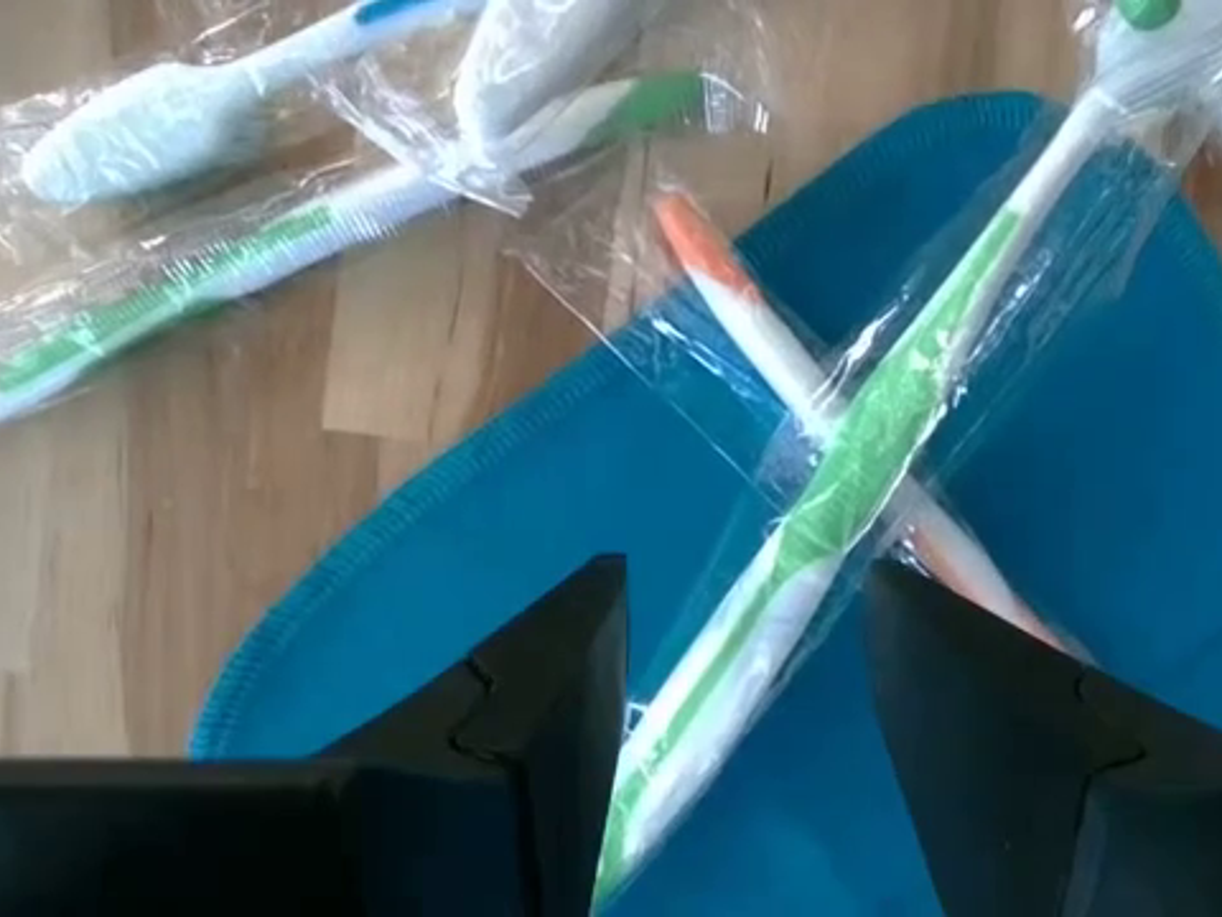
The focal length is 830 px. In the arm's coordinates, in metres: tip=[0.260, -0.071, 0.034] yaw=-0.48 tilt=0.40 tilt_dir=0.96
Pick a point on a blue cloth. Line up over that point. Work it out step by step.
Blue cloth: at (1129, 510)
Going straight down, the gripper lands at: (734, 596)
Error right in the image ≈ 0.068 m
Error up in the image ≈ 0.013 m
Image right, in the arm's axes = (cos(yaw), sin(yaw)) = (cos(-0.48), sin(-0.48)) = (0.887, -0.462)
Image up, in the arm's axes = (-sin(yaw), cos(yaw)) = (0.462, 0.887)
Move = error right × image right + error up × image up = 0.068 × (0.887, -0.462) + 0.013 × (0.462, 0.887) = (0.066, -0.020) m
Goal = tip + move = (0.260, -0.071) + (0.066, -0.020) = (0.326, -0.091) m
Distance to move = √(0.066² + (-0.020)²) = 0.069 m
Lined up before the move (within 0.02 m)? 0.069 ≥ 0.02, so no
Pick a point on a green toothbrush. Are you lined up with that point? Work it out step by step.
Green toothbrush: at (874, 459)
Going straight down, the gripper lands at: (734, 596)
Error right in the image ≈ 0.020 m
Error up in the image ≈ 0.020 m
Image right, in the arm's axes = (cos(yaw), sin(yaw)) = (cos(-0.48), sin(-0.48)) = (0.887, -0.462)
Image up, in the arm's axes = (-sin(yaw), cos(yaw)) = (0.462, 0.887)
Move = error right × image right + error up × image up = 0.020 × (0.887, -0.462) + 0.020 × (0.462, 0.887) = (0.027, 0.009) m
Goal = tip + move = (0.260, -0.071) + (0.027, 0.009) = (0.287, -0.062) m
Distance to move = √(0.027² + 0.009²) = 0.028 m
Lined up (within 0.02 m)? 0.028 ≥ 0.02, so no
